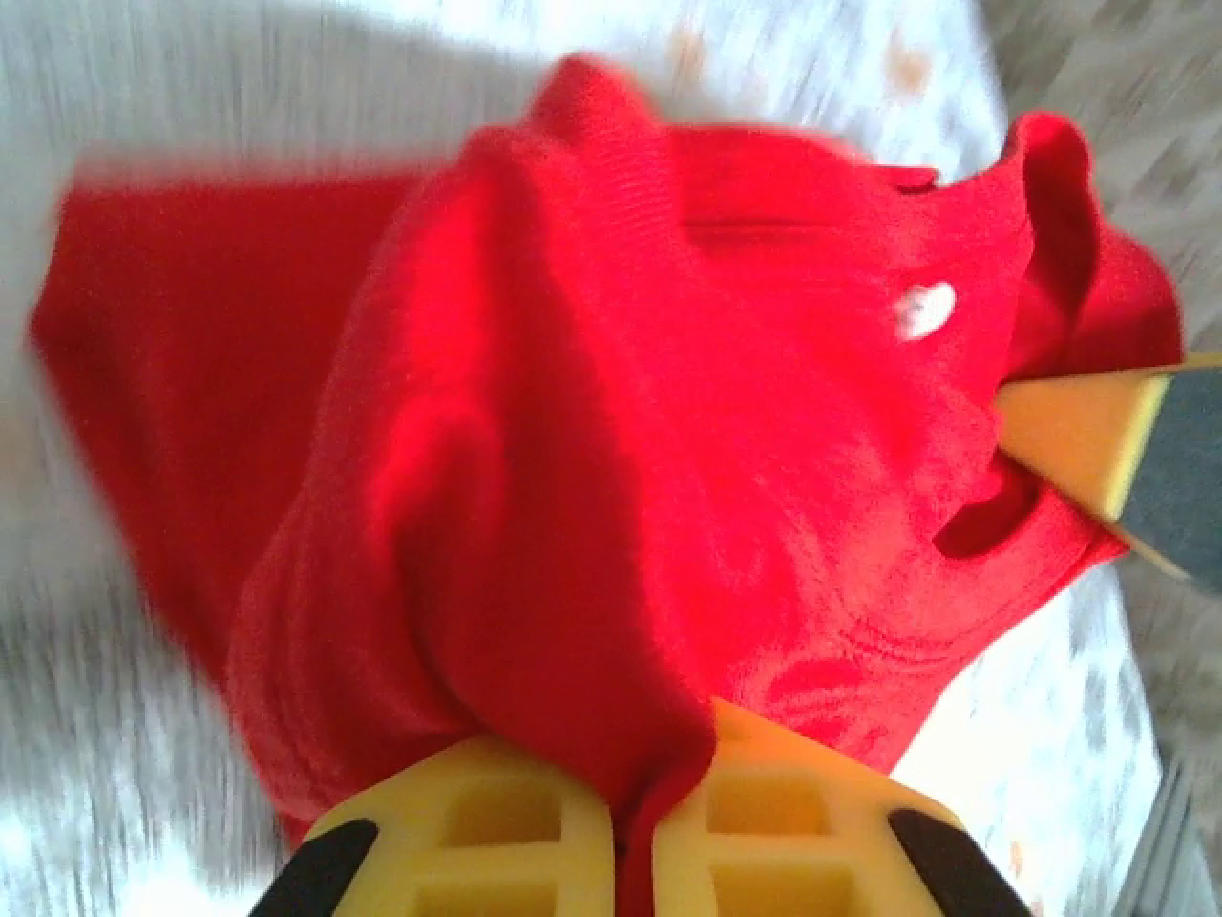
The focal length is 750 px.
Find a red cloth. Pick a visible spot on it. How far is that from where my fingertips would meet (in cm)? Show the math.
Where the fingertips would meet: at (631, 732), depth ~ 9.4 cm
Red cloth: at (548, 440), depth ~ 8.4 cm
Forward = object depth - fingertip depth = 8.4 - 9.4 = -1.0 cm
Right of the fingertips ~ -1.0 cm
Down from the fingertips ~ -3.7 cm
Straight-line distance = sqrt(forward**2 + right**2 + down**2) = sqrt((-1.0)**2 + (-1.0)**2 + (-3.7)**2) = 4.0 cm
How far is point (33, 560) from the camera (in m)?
0.12
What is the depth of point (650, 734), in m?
0.07
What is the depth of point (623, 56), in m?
0.26
